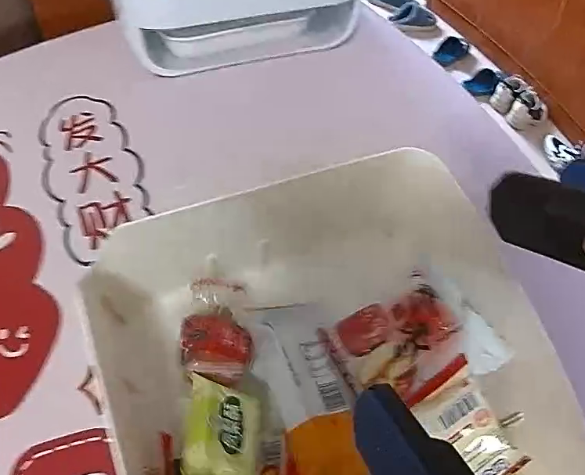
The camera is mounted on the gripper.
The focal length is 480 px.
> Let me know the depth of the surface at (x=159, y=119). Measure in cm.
~42.3 cm
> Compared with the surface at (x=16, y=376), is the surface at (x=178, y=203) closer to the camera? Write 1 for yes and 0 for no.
0
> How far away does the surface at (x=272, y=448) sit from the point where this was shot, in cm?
~26.0 cm
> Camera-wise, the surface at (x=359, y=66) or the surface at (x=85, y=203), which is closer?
The surface at (x=85, y=203)
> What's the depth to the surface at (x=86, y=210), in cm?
~35.8 cm
